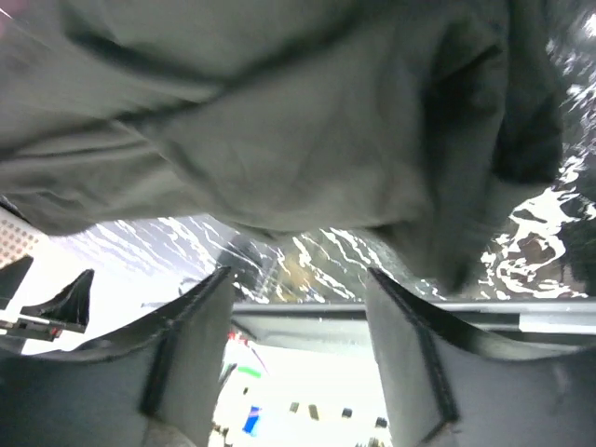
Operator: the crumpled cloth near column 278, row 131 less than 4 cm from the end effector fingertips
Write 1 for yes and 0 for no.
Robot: 0
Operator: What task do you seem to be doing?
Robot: I seem to be handling a piece of fabric, perhaps to fold or pick it up.
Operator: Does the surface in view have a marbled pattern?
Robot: Yes, it has a black-and-white marbled pattern.
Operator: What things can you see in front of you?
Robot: I can see a dark grey-green cloth, a black-and-white marbled surface, a white area with small coloured marks, a black object at the left, and two dark gripper fingers.
